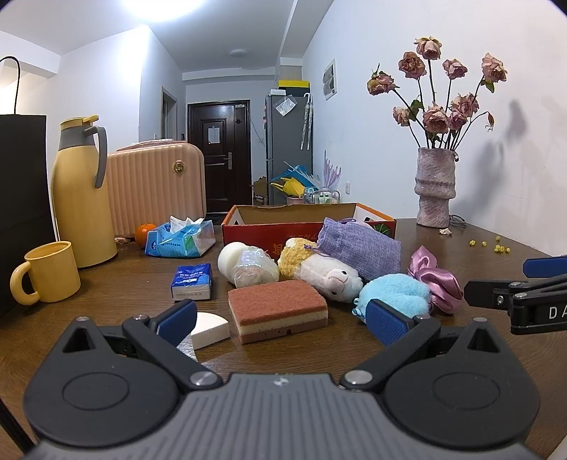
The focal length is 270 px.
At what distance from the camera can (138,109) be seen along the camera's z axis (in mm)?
2310

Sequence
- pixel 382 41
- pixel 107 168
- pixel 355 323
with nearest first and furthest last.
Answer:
pixel 355 323
pixel 107 168
pixel 382 41

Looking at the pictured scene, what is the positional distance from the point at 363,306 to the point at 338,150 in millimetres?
2149

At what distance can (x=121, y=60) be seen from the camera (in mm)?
2095

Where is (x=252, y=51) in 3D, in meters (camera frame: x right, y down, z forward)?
(-0.460, -2.822, 3.318)

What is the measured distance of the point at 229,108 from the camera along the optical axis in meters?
4.398

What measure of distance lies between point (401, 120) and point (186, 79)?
4.542 m

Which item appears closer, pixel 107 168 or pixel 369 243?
pixel 369 243

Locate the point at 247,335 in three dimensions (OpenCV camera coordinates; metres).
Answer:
(-0.035, 0.099, 0.252)

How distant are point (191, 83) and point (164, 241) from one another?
15.767 ft

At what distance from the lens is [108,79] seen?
2.130 meters

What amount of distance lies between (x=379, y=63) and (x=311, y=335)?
1617mm

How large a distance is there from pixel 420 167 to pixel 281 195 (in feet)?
8.279

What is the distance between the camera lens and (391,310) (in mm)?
116

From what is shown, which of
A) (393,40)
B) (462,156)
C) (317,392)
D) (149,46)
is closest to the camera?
(317,392)

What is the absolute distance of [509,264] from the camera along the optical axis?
40.4cm

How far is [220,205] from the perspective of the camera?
4886mm

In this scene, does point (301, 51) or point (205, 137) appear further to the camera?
point (205, 137)

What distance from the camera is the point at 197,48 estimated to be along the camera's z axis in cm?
299.6

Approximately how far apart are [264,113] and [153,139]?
2.291m

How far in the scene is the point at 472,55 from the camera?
1.900 ft

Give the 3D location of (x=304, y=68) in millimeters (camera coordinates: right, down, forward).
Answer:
(309, -2325, 3140)

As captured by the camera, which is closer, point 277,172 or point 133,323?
point 133,323
